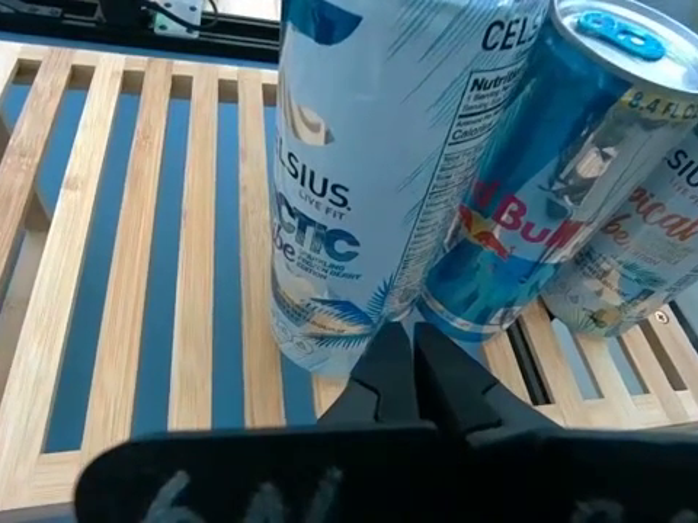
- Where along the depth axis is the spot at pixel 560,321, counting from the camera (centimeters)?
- 23.3 cm.
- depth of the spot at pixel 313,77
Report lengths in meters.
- 0.098 m.
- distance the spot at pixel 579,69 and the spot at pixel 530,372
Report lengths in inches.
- 5.6 in.
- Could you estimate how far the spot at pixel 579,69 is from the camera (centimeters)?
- 11.7 cm.
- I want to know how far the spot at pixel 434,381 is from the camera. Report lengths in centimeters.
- 7.8 cm.
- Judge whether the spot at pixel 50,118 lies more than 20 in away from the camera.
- No.
